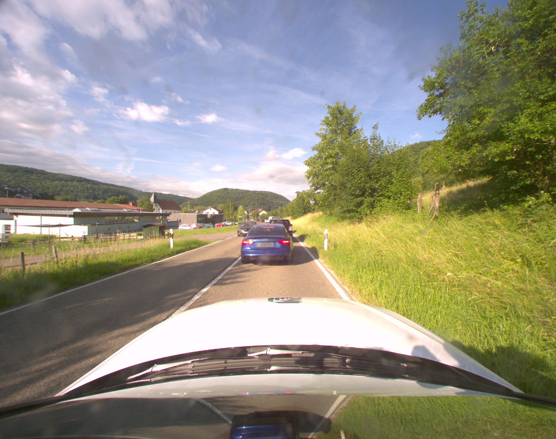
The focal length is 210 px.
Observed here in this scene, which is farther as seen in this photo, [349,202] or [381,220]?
[349,202]

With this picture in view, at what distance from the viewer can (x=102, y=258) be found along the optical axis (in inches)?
307

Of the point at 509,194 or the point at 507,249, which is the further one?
the point at 509,194

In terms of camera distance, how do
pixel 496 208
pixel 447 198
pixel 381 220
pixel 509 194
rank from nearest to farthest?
pixel 509 194 → pixel 496 208 → pixel 381 220 → pixel 447 198

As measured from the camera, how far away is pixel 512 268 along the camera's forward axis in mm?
3965

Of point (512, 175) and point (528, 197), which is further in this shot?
point (512, 175)

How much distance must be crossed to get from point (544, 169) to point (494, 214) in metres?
1.70

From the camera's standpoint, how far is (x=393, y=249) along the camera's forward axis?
275 inches

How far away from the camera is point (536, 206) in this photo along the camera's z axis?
5583mm

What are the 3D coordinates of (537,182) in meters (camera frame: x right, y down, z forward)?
(6.88, -0.95, 5.59)

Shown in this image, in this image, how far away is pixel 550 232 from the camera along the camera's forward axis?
437 centimetres

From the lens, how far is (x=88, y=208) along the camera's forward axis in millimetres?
62403

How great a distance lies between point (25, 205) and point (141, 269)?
69.7 meters

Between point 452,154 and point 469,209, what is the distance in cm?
371

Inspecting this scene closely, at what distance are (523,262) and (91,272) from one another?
9.95 meters

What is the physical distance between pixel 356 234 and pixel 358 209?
746cm

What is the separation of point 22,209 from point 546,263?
77551 millimetres

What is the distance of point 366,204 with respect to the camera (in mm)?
15677

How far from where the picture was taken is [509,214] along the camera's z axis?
6588mm

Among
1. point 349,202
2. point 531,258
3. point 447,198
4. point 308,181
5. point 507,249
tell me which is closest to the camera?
point 531,258

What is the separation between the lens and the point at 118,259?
7.05 m

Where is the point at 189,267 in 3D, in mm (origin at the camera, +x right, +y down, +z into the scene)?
(-2957, 1569, 6678)

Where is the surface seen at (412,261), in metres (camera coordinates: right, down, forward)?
(3.45, 1.12, 5.47)
